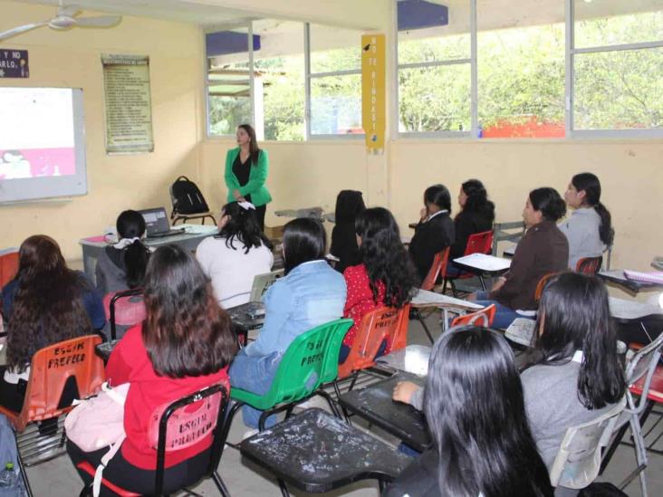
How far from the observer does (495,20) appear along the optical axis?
21.2ft

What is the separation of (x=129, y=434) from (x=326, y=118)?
617 centimetres

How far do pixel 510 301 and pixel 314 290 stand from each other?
1.54m

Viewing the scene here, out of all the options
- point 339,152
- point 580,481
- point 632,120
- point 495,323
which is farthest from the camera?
point 339,152

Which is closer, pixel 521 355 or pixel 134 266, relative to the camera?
pixel 521 355

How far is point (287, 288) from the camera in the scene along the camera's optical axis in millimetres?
2811

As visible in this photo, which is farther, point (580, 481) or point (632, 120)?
point (632, 120)

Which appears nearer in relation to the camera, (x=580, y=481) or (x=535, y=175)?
(x=580, y=481)

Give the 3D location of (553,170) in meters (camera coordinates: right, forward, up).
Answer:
(1.91, 6.19, 0.67)

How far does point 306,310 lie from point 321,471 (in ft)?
3.83

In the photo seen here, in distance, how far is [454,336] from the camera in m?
1.50

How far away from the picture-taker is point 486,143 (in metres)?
6.57

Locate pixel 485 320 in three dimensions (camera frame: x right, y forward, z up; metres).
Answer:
(0.64, 3.02, -0.30)

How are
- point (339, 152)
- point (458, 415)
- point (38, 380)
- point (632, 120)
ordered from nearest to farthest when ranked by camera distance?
point (458, 415) → point (38, 380) → point (632, 120) → point (339, 152)

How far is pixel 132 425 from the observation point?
2143mm

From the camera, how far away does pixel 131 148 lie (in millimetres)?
8531

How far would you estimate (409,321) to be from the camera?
561 centimetres

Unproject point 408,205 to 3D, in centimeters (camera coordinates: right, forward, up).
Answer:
(77, 729, 43)

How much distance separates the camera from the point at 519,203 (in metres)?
6.43

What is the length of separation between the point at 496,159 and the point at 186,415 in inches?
195

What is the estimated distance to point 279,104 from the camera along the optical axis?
8.38m

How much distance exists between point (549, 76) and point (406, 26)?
163 centimetres

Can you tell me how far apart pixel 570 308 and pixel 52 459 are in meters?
2.37
